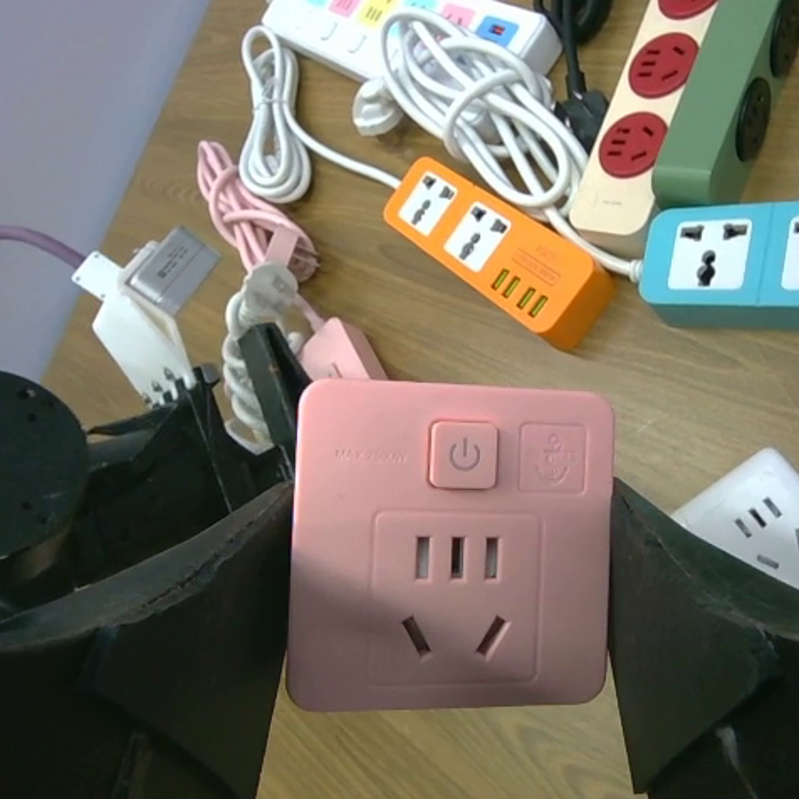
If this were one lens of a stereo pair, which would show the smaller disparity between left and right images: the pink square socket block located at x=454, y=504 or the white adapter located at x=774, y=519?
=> The white adapter.
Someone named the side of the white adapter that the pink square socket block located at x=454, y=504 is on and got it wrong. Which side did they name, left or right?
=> Right.
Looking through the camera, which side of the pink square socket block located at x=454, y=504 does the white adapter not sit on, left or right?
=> Left.
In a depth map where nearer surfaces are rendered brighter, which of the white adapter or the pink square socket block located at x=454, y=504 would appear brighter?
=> The pink square socket block.
